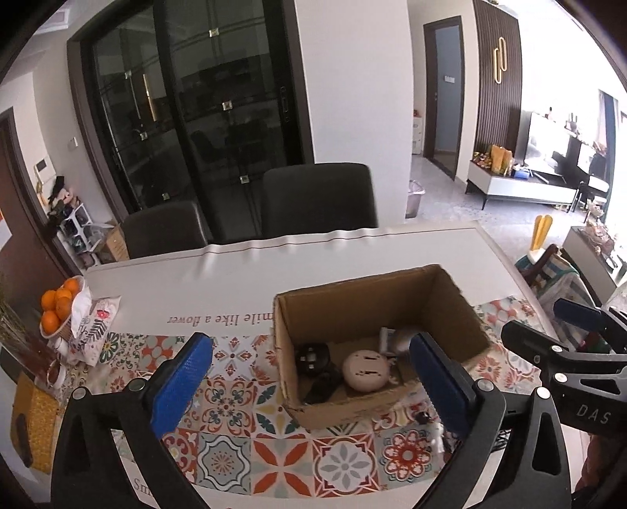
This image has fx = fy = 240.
1. Work out how far the point at (106, 313) is from the point at (468, 92). Answer in cm. Round it. Leave out the unit.
314
2. Compared with the point at (406, 372), is the point at (468, 92) closer to the camera?
no
3. distance from the point at (359, 129) to the point at (438, 147) (cm)? Round it. Leave out the unit.
264
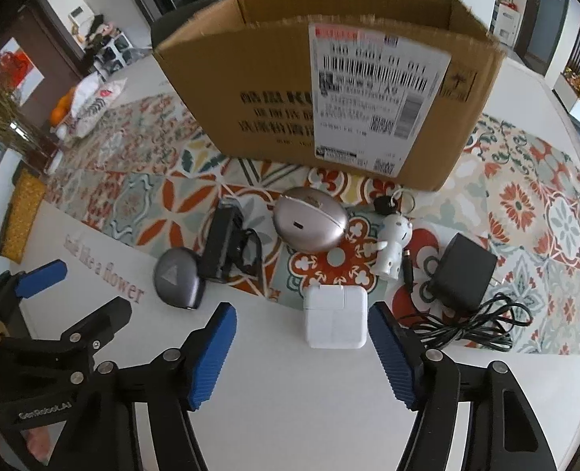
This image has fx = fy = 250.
4. Work out how far the point at (482, 155) is from the point at (507, 227). Answer in cm. Round it. Leave out the unit.
9
5. Compared with the point at (482, 155), is the point at (201, 428) closer to the camera?
yes
6. distance from the point at (357, 112) to the point at (201, 428) (cm)? Round it. Leave out the unit.
29
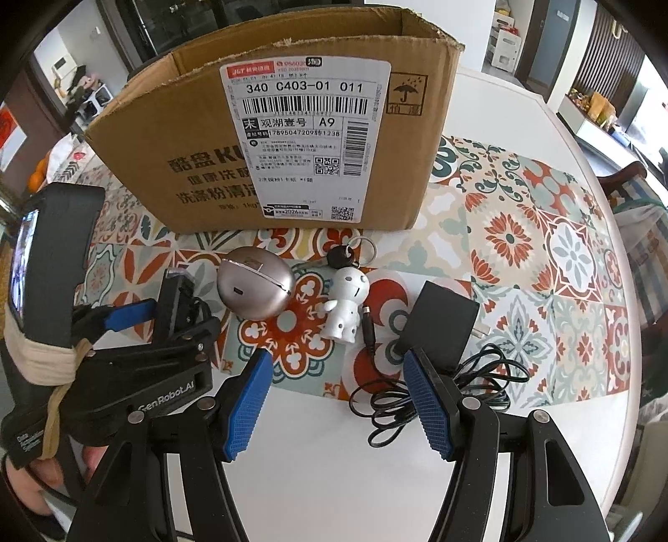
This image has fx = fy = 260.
7. Work out how far the point at (122, 362) is from the point at (527, 312). Answer in cm. Round it. Leave out the unit.
28
8. Compared with the point at (148, 274), is the point at (402, 189) closer to the camera?
yes
9. distance from the point at (361, 421) to the point at (148, 274) (cm)? Round it. Leave out the unit.
24
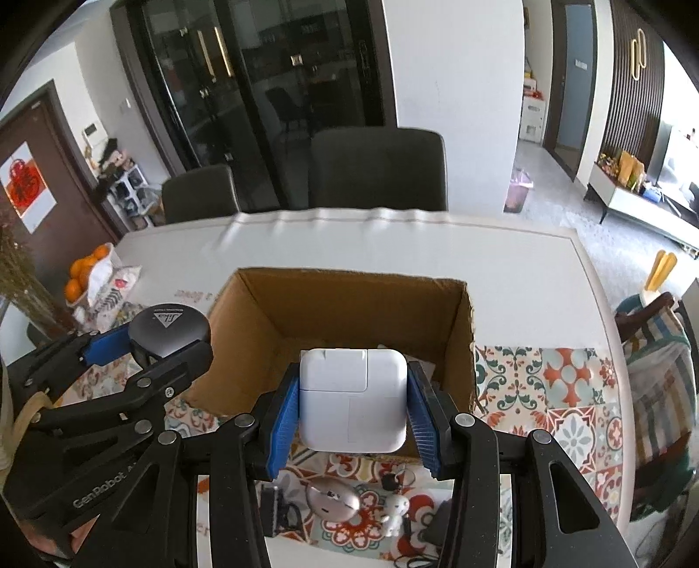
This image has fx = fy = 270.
10. Work out how far the point at (391, 434) is from the point at (292, 527). Answer in cm. Round it. Leave out the unit.
27
11. Compared with the point at (371, 280), is the point at (347, 330) closer to the camera?
no
12. distance from the point at (339, 106) to the point at (347, 330) (cm)? Round it. Leave out the unit.
133
